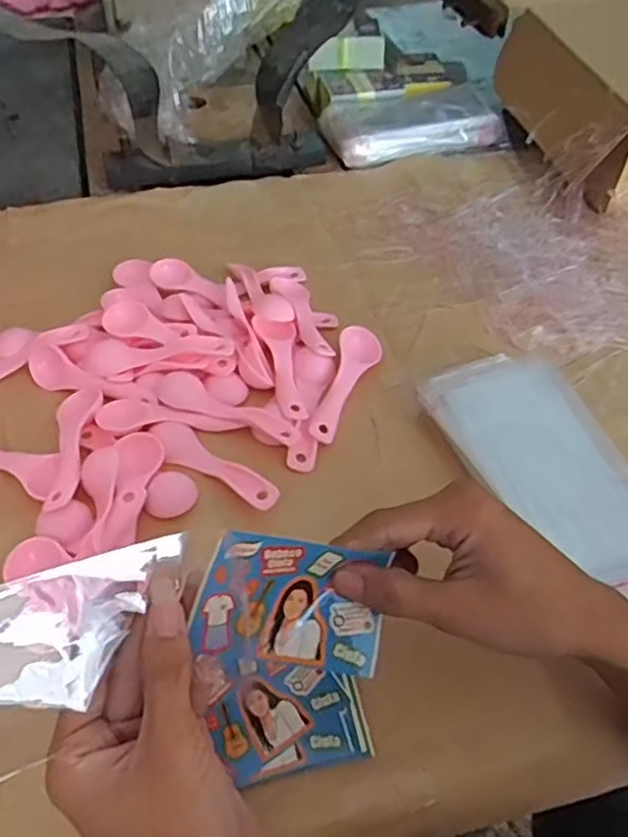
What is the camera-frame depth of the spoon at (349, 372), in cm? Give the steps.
Edges: (366, 328), (326, 445)
True size across the line of sight ≈ 9.2 cm
Apparent size = sqrt((366 - 326)^2 + (445 - 328)^2) = 124 px
Focal length ≈ 650 px
Depth = focal length * true size / apparent size = 650 * 9.2 / 124 = 48.2 cm
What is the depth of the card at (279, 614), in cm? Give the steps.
Edges: (190, 616), (381, 616)
True size across the line of sight ≈ 8.6 cm
Apparent size = 381 - 190 = 191 px
Depth = focal length * true size / apparent size = 650 * 8.6 / 191 = 29.3 cm
